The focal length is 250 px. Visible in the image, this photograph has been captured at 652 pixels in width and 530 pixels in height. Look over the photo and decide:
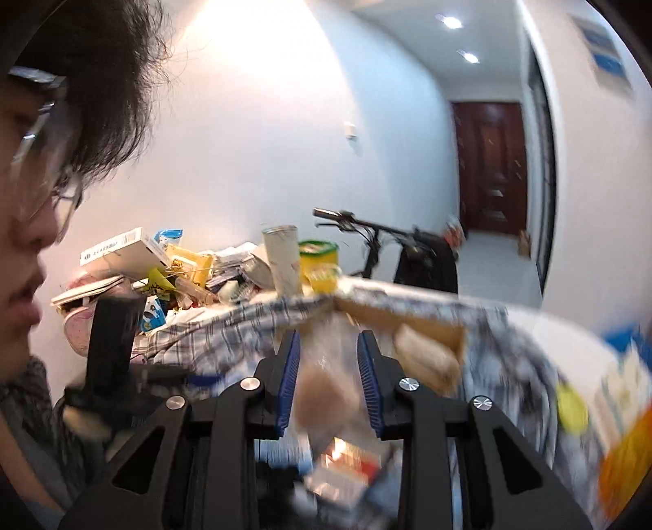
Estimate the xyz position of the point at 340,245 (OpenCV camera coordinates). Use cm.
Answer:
(9.0, -15.8, 143.9)

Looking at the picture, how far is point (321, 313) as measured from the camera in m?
0.356

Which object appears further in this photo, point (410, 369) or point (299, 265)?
point (299, 265)

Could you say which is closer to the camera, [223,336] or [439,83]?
[223,336]

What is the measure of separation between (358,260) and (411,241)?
30.93 inches

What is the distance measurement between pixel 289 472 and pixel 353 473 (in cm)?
6.3

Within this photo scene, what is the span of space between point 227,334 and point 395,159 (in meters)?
1.833

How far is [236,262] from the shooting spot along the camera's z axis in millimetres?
712

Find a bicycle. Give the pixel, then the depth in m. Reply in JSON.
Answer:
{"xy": [371, 254], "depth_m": 0.908}

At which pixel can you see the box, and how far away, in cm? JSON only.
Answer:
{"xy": [408, 322], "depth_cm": 31.3}

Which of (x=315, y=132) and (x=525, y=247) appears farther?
(x=525, y=247)

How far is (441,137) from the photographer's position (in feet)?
8.656

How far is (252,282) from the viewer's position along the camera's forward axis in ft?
2.191

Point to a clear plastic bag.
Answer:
(326,367)

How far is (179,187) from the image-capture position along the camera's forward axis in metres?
0.726

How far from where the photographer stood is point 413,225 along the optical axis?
87.75 inches

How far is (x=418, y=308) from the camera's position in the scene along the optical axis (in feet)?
1.635

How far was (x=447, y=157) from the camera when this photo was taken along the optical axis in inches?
113.72

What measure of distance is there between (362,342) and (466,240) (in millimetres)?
3927

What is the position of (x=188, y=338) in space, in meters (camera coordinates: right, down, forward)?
(-0.274, 0.132, 0.437)
